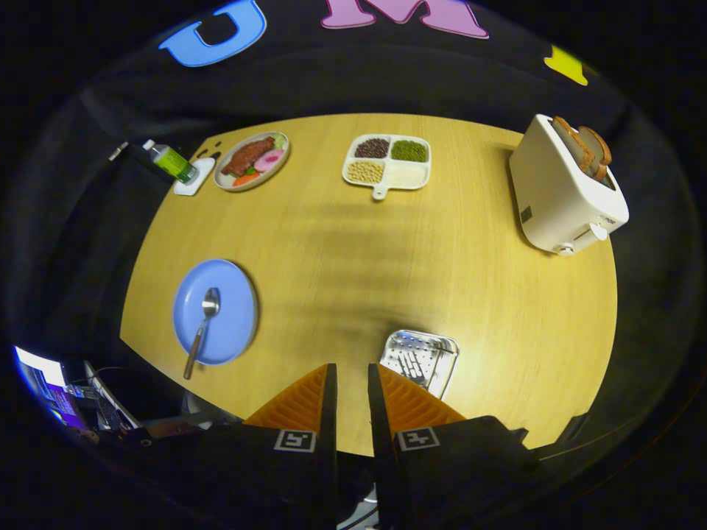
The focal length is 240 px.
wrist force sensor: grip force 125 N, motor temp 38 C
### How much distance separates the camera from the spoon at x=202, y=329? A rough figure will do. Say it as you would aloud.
thirty-six centimetres

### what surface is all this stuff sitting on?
light wooden table

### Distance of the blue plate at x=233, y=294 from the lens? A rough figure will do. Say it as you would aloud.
thirty-eight centimetres

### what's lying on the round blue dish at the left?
a spoon

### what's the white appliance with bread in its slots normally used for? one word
toasting

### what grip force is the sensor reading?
125 N

